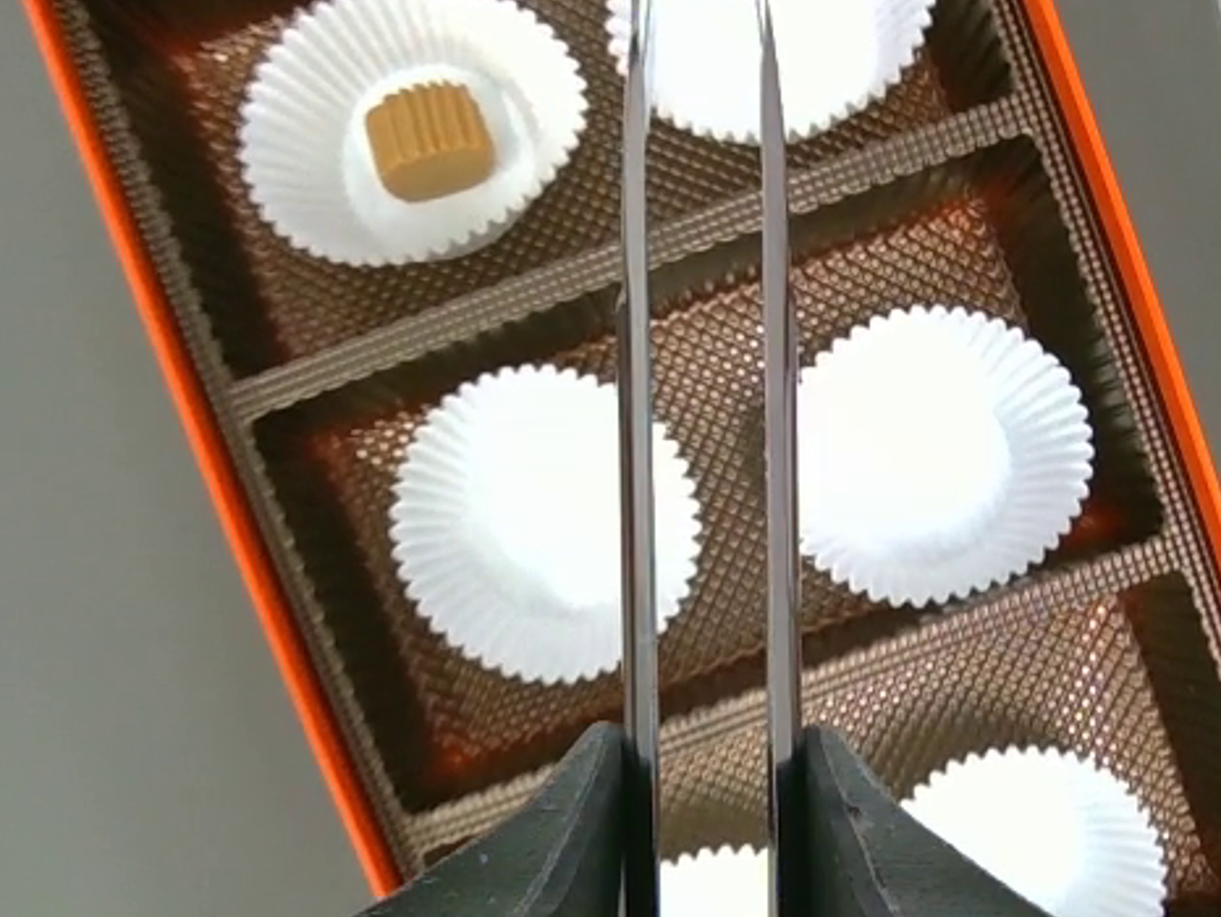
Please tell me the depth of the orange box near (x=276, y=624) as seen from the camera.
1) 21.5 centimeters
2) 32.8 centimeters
1
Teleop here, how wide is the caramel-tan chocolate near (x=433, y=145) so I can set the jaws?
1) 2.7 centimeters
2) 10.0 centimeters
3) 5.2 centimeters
1
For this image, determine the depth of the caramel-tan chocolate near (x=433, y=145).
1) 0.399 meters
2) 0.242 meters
2
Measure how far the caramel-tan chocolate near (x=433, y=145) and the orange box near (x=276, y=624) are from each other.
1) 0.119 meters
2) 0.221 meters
1
